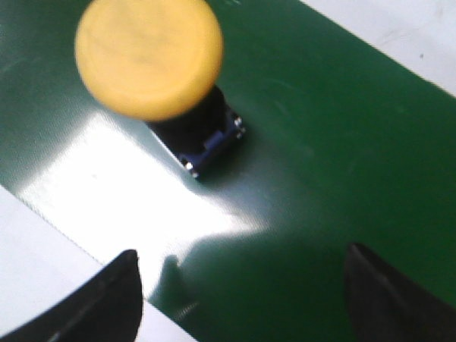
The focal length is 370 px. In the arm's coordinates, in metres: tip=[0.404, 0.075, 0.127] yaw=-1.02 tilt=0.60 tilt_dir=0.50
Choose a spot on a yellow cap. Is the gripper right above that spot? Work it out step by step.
Yellow cap: at (149, 54)
Going straight down, the gripper lands at: (246, 272)
Offset right in the image ≈ -0.023 m
Offset up in the image ≈ 0.049 m
Image right, in the arm's axes = (cos(yaw), sin(yaw)) = (cos(-1.02), sin(-1.02)) = (0.523, -0.852)
Image up, in the arm's axes = (-sin(yaw), cos(yaw)) = (0.852, 0.523)
Move = offset right × image right + offset up × image up = -0.023 × (0.523, -0.852) + 0.049 × (0.852, 0.523) = (0.030, 0.045) m
New position = tip + move = (0.404, 0.075) + (0.030, 0.045) = (0.434, 0.120) m
Distance to move = √(0.030² + 0.045²) = 0.054 m
Lined up (within 0.02 m)? 0.054 ≥ 0.02, so no
